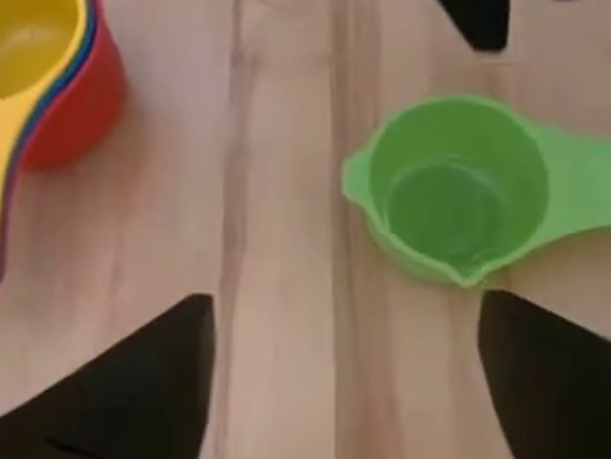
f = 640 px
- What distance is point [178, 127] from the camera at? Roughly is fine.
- 0.29 m
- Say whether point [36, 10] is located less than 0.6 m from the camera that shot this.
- yes
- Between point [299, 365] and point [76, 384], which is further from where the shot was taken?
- point [299, 365]
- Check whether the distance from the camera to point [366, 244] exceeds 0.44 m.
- no
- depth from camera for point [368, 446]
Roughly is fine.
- 0.25 m
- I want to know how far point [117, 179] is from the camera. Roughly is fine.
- 0.29 m
